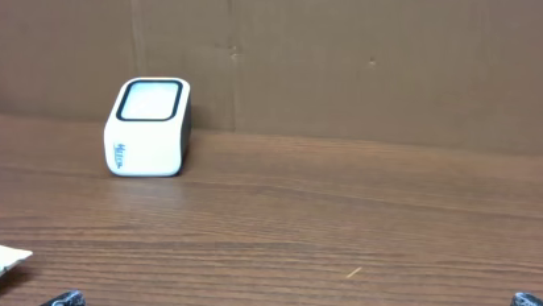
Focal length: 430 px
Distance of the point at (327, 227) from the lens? 17.1 inches
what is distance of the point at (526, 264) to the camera 14.9 inches
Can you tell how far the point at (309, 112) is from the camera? 24.9 inches
